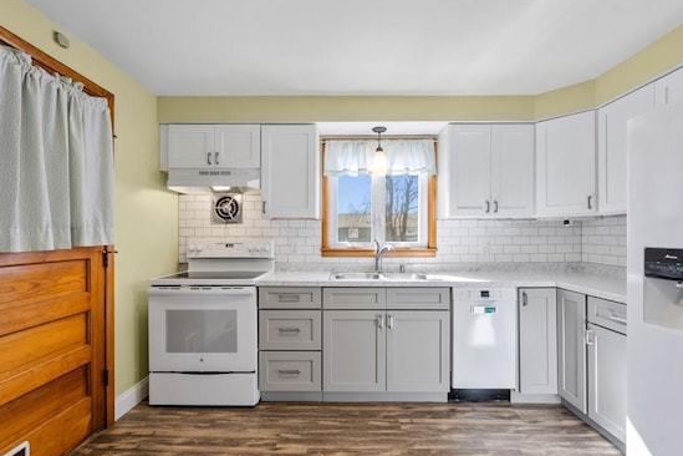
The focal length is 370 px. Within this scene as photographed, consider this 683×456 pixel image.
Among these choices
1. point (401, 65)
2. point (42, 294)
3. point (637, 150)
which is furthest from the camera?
point (401, 65)

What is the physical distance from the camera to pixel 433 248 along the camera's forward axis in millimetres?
3450

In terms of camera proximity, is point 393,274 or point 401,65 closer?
point 401,65

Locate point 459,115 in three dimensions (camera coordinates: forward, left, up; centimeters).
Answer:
(309, -97, 93)

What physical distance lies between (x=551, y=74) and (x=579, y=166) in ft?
2.30

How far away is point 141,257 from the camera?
2806mm

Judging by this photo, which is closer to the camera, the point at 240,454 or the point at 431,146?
the point at 240,454

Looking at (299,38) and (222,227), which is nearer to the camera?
(299,38)

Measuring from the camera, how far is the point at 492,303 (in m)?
2.75

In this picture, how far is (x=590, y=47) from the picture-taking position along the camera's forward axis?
232 centimetres

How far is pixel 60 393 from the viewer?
6.83ft

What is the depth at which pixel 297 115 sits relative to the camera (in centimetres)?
309

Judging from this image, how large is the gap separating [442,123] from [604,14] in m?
1.32

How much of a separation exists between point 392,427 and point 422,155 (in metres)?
2.25

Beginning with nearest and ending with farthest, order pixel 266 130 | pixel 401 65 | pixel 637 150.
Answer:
pixel 637 150
pixel 401 65
pixel 266 130

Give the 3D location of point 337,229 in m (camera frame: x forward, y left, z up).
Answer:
(3.55, 0.04, -0.02)

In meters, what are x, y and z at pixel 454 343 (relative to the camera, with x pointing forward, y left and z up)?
(2.76, -0.83, -0.85)

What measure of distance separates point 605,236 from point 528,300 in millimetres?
952

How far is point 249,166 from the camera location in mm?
3077

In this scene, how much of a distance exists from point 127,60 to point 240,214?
1435 mm

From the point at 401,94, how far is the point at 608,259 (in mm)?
2120

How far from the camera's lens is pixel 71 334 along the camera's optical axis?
215 centimetres

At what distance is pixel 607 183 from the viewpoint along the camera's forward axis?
8.59 ft
